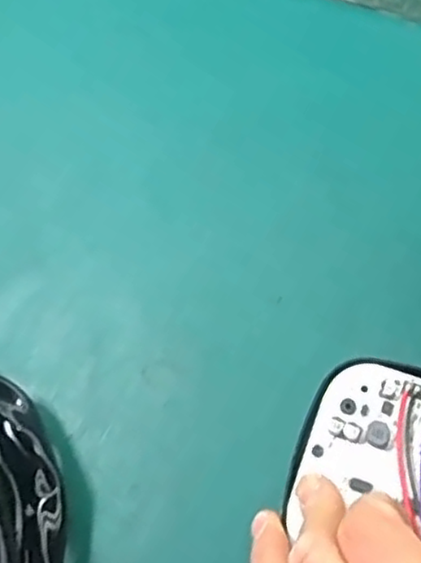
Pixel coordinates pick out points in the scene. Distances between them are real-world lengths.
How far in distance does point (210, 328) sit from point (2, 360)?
0.099 meters

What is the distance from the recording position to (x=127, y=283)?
0.326m

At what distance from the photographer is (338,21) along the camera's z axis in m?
0.380

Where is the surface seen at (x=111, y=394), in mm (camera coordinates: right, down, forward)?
(-41, 46, 302)

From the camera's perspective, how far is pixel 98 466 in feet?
0.956

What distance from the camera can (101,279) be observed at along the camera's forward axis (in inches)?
13.04

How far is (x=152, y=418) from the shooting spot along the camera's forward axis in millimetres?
292

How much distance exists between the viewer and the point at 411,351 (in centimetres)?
27.3

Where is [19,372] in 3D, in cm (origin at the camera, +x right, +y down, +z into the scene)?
(-8.4, 3.7, 31.9)

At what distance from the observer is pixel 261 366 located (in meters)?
0.290

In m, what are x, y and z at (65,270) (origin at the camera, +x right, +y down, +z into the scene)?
(-0.071, -0.009, 0.339)

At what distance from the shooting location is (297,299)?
0.298 metres

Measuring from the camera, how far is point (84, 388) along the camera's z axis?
0.307 m
